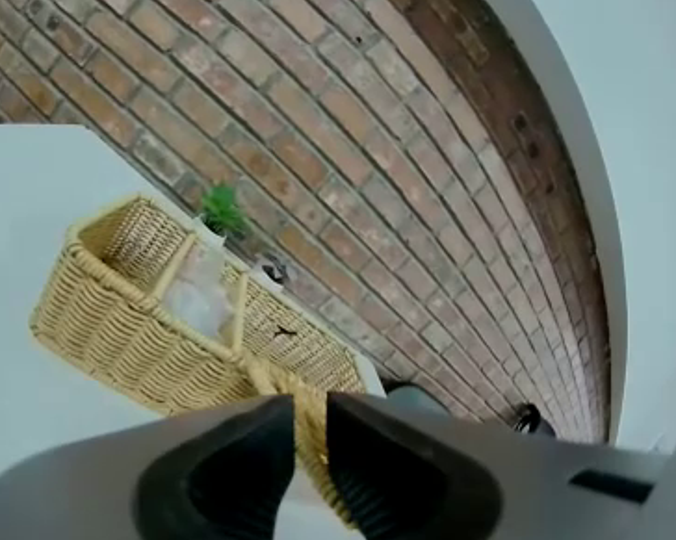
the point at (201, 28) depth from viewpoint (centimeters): 33.6
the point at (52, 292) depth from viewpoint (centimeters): 12.0
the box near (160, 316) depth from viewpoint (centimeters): 14.1
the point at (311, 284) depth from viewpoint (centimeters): 56.5
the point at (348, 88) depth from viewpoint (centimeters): 43.0
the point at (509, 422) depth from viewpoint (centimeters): 101.5
